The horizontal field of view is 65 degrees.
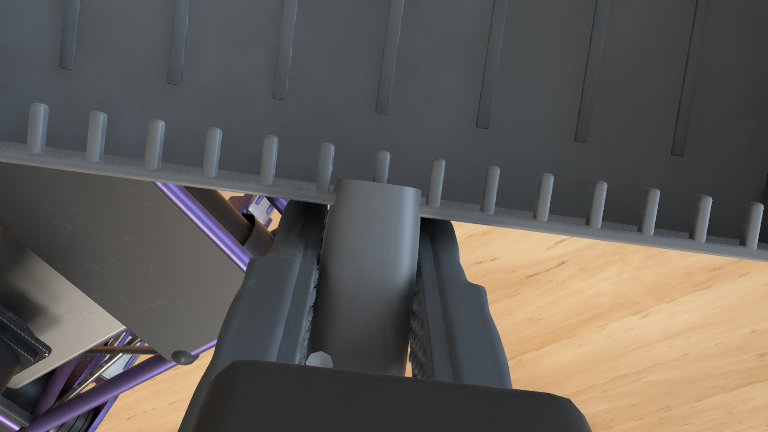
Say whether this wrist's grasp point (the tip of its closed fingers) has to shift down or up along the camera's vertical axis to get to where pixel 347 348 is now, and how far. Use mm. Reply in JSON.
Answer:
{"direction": "down", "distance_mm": 24}

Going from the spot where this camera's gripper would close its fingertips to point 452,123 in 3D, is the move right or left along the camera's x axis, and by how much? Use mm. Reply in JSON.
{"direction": "right", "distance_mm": 25}

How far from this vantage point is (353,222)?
13.0 cm

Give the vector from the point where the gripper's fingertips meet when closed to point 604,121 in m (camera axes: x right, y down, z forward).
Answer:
(0.071, -0.033, 0.012)

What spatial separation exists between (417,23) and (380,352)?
97mm

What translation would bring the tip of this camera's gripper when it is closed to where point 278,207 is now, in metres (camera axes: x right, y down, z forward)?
(-0.127, -0.015, 0.583)

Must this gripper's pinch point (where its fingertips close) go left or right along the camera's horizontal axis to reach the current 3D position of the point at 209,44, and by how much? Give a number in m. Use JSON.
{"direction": "left", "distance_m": 0.045}

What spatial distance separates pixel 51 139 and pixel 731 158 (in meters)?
0.201

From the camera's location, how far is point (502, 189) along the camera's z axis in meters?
0.181

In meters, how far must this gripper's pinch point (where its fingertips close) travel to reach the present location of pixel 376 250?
0.039

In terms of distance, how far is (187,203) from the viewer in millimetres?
582

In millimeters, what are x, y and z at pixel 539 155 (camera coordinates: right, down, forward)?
(47, -18, 180)

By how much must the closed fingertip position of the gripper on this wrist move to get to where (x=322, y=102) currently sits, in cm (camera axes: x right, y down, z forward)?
(-1.3, -3.7, 0.7)

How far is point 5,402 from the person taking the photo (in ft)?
2.549

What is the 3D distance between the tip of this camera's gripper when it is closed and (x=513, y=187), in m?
0.047

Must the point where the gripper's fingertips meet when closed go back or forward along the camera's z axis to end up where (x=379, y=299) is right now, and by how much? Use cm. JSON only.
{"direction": "back", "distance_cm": 3.9}

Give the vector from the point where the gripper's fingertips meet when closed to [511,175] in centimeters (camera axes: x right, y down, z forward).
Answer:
(4.3, -1.6, 1.2)

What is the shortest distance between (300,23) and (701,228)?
118 millimetres

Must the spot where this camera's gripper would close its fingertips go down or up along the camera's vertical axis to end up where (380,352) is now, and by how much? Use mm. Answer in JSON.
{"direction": "down", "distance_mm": 25}

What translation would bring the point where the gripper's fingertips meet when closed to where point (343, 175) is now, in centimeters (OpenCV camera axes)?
(-0.7, -1.6, 0.9)
